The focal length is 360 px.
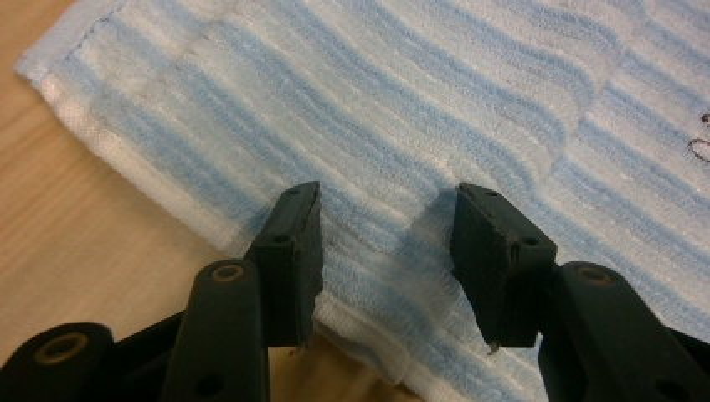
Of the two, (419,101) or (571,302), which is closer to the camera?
(571,302)

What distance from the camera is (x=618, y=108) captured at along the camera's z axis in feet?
0.441

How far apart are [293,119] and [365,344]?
7.6cm

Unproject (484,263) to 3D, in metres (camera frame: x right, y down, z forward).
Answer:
(0.029, 0.014, 0.083)

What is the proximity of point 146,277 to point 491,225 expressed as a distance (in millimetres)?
101

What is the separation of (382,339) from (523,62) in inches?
4.38

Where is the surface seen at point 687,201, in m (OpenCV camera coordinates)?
(0.117, 0.000, 0.127)

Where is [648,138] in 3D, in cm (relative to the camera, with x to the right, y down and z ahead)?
(10.8, -2.3, 13.2)

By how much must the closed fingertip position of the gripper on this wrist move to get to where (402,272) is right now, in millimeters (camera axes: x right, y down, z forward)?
(5, 15, 2)

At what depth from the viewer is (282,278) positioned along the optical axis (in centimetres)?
7.2

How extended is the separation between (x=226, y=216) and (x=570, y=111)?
12.6 cm

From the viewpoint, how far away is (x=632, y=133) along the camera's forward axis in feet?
0.435

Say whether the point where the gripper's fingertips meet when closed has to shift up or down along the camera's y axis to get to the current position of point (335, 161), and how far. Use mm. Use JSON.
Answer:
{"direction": "up", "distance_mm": 21}

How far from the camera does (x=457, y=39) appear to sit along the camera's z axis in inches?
5.33

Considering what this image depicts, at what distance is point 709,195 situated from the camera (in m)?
0.128

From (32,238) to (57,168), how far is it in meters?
0.023

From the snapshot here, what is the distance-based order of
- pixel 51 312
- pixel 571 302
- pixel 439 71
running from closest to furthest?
1. pixel 571 302
2. pixel 51 312
3. pixel 439 71

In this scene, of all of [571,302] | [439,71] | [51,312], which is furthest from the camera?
[439,71]

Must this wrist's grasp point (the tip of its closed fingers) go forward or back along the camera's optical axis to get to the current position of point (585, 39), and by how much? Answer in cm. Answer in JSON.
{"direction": "forward", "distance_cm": 2.5}

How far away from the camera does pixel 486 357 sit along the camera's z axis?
0.364 ft

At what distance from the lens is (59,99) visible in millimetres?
121

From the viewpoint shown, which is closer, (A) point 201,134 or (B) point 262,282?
(B) point 262,282

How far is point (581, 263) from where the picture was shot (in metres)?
0.071

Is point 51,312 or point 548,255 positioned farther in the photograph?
point 51,312

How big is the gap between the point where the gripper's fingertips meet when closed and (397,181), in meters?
0.017

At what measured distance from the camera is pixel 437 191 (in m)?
0.119

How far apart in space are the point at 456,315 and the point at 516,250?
0.047 m
